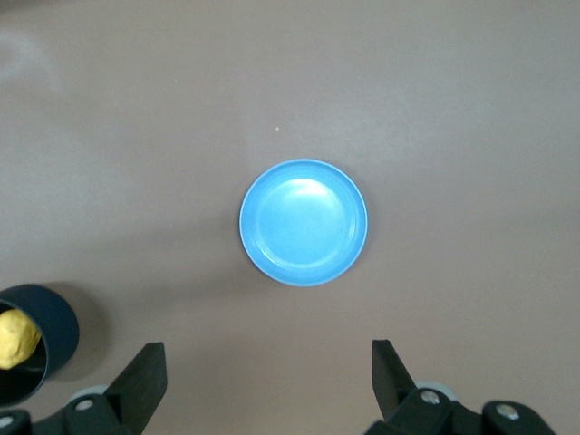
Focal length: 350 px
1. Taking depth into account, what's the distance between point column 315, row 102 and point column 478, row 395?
563 millimetres
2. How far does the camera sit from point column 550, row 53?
529 millimetres
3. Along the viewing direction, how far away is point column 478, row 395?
597 millimetres
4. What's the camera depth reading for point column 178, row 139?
550 millimetres
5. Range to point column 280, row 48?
532 millimetres
